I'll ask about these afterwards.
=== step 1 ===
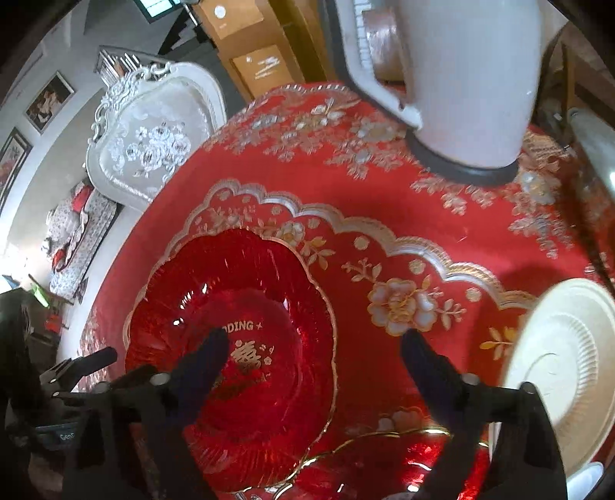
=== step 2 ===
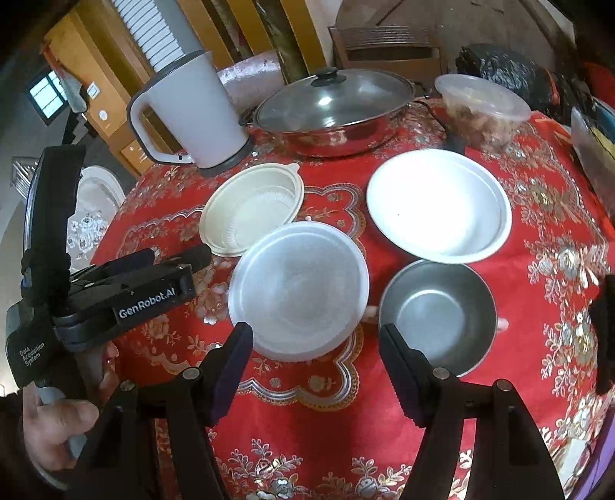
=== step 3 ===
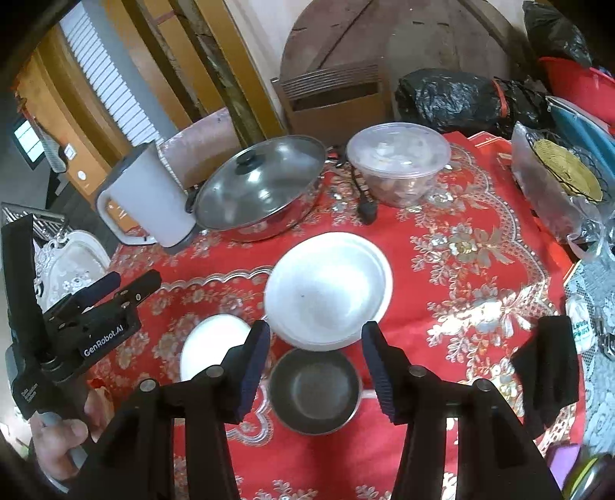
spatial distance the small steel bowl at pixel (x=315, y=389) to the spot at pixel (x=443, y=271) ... 227mm
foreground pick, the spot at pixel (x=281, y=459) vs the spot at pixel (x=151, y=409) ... the spot at pixel (x=151, y=409)
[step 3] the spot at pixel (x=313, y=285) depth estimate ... 324mm
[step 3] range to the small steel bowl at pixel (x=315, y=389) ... 254mm
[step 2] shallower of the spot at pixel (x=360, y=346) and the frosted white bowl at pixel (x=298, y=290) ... the spot at pixel (x=360, y=346)
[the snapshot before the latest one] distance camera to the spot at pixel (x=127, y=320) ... 84mm
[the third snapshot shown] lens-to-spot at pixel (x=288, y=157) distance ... 445mm
